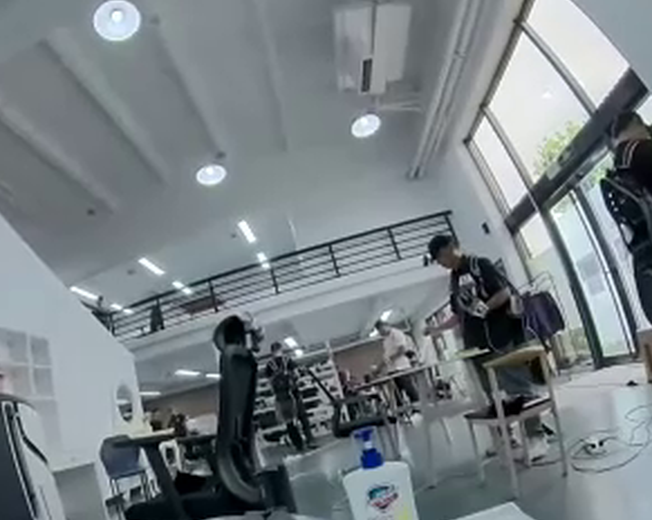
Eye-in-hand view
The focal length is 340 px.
### Can the camera see the bottle right now? Write 1 for yes and 0 for no.
1

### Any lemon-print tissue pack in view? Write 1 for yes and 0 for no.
0

